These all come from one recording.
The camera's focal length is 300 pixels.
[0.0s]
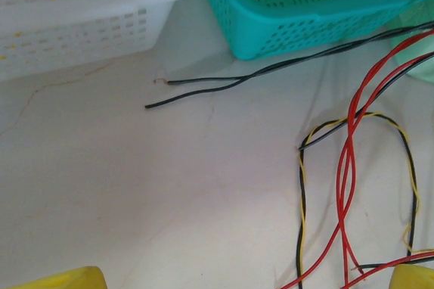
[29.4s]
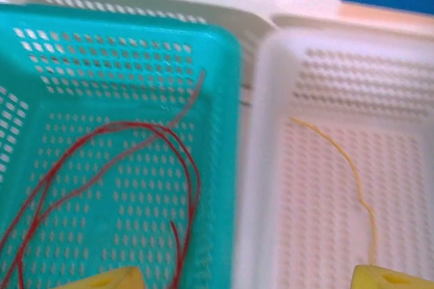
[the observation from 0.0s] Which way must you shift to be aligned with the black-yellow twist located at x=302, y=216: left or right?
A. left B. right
B
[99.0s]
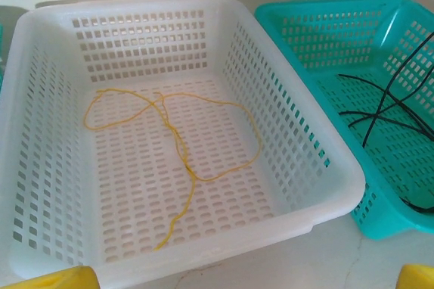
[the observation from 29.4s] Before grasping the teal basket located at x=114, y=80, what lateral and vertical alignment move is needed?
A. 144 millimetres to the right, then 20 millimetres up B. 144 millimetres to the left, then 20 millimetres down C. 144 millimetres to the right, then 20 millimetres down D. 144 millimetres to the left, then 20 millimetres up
D
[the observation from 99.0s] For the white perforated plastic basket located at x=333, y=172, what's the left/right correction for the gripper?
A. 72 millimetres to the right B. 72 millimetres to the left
A
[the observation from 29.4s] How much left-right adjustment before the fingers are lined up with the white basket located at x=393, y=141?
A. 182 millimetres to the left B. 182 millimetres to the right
B
